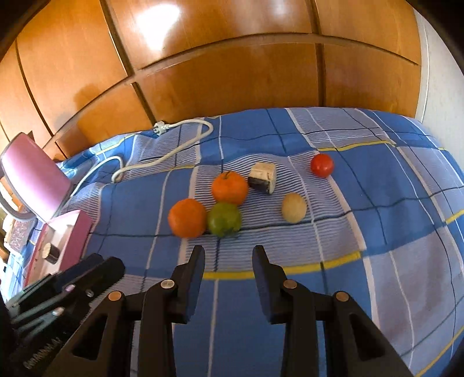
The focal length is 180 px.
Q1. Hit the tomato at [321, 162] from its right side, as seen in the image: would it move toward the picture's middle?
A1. yes

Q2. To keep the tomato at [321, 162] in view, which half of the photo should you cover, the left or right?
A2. left

